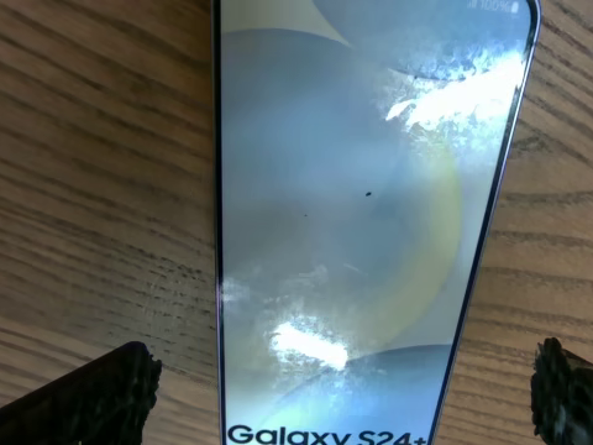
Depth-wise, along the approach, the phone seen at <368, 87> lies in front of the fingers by 31 mm.
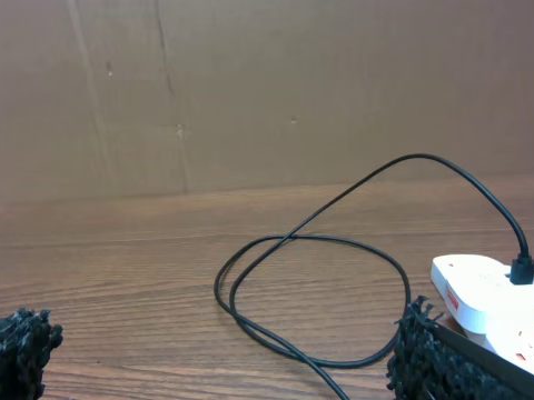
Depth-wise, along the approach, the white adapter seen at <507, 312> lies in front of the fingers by 134 mm.
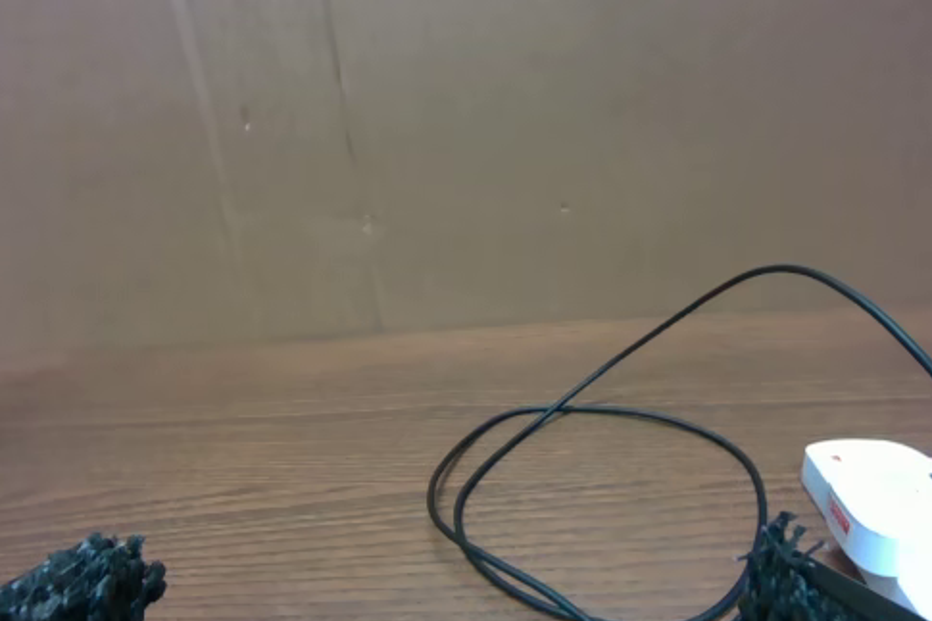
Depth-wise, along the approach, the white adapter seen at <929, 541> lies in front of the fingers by 135 mm.
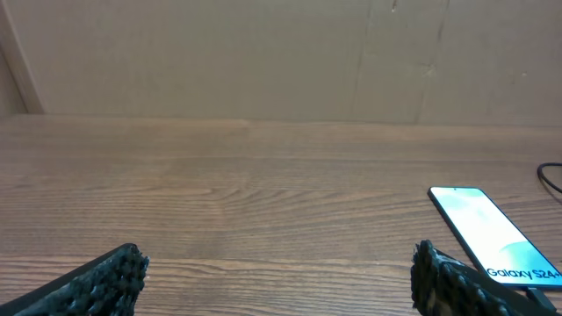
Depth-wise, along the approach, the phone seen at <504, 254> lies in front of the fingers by 157 mm.
